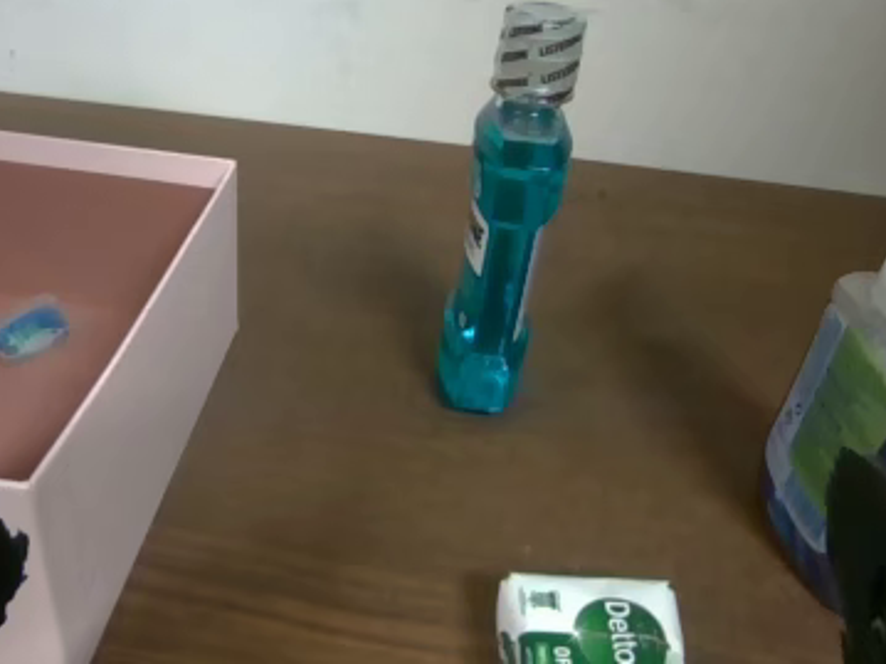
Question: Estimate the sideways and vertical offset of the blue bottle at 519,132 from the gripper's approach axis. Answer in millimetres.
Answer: Right 51 millimeters, down 24 millimeters.

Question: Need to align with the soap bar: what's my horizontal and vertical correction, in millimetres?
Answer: Right 57 millimeters, down 139 millimeters.

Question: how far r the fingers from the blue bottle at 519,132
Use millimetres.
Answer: About 222 millimeters.

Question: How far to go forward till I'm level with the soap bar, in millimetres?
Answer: About 97 millimeters.

